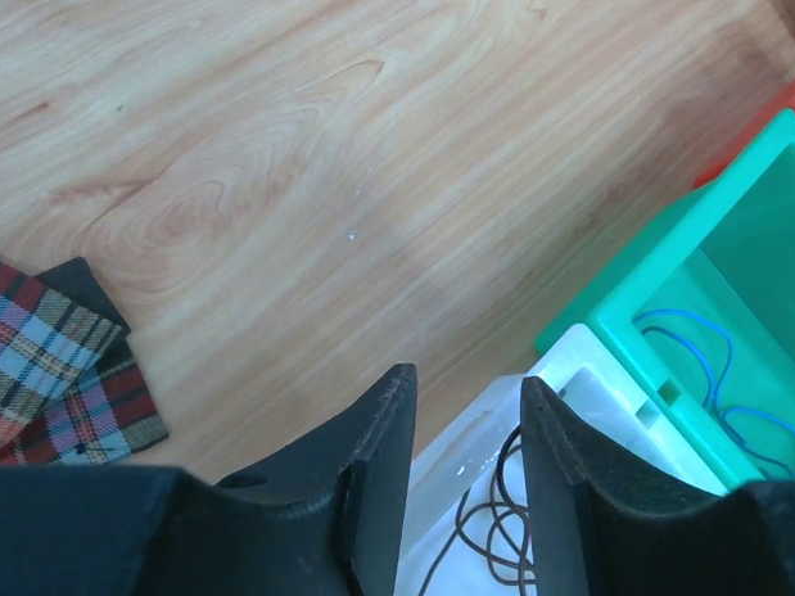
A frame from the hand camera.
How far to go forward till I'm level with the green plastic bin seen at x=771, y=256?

Approx. 9.6 cm.

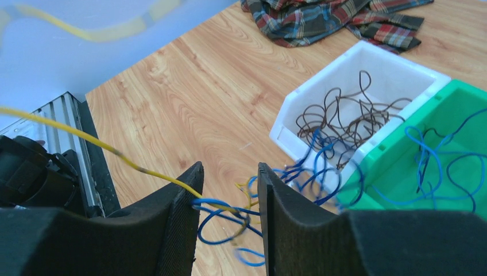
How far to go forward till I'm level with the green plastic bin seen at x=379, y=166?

Approx. 6.7 cm.

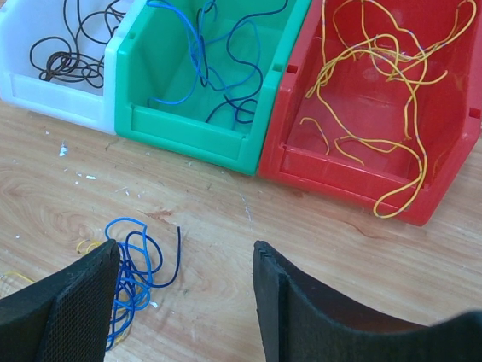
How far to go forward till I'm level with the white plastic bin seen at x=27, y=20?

Approx. 24.7 cm.

